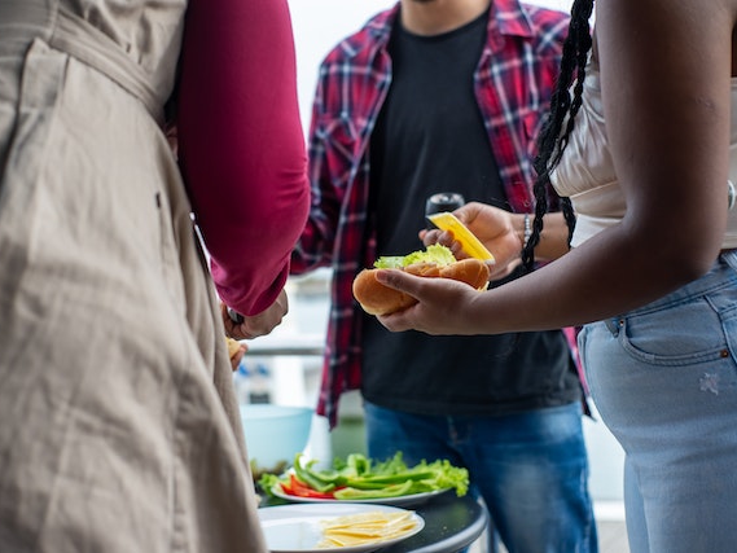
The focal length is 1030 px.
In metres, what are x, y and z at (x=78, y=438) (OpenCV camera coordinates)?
(-0.26, 0.14, 0.91)

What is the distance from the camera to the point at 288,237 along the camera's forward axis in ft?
3.87

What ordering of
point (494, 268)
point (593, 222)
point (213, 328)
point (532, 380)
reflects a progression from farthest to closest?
point (532, 380), point (494, 268), point (593, 222), point (213, 328)

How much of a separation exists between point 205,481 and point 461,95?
1656 mm

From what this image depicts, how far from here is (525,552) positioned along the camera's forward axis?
2312mm

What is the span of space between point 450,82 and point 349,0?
1.05 metres

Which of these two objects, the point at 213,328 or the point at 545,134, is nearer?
the point at 213,328

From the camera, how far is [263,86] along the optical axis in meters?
1.10

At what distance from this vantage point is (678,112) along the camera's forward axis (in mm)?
1032

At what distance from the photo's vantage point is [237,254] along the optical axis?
117 centimetres

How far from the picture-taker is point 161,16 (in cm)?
107

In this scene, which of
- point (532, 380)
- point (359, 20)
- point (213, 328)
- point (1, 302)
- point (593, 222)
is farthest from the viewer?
point (359, 20)

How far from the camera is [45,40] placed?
989 mm

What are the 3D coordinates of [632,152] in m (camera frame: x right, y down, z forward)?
(0.27, -0.13, 1.07)

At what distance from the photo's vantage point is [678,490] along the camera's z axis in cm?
118

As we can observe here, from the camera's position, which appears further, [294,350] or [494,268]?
[294,350]

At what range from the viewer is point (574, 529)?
2310 mm

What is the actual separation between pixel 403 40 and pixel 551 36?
37 centimetres

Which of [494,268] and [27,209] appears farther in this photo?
[494,268]

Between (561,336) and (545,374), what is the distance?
11 centimetres

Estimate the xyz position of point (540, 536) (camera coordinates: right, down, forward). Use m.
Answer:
(0.38, 0.57, 2.29)

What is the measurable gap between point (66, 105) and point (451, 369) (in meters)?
1.52

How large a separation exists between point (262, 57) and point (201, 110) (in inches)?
3.4
